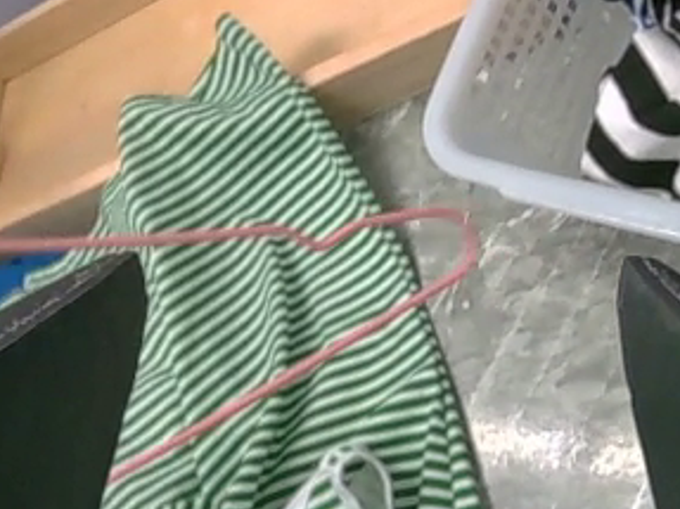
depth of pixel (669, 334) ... 11.9 centimeters
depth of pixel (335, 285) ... 60.5 centimeters
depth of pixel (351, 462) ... 49.5 centimeters
